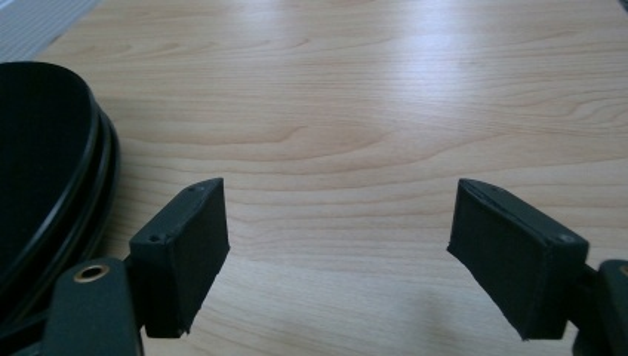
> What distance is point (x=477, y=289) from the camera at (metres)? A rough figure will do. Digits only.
0.13
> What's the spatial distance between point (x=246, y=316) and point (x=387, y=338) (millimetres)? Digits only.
57
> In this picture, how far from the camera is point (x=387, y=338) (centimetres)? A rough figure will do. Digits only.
12
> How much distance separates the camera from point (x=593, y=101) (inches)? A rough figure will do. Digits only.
7
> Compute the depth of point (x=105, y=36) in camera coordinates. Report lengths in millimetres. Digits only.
313
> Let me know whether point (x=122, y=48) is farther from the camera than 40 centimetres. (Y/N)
N.
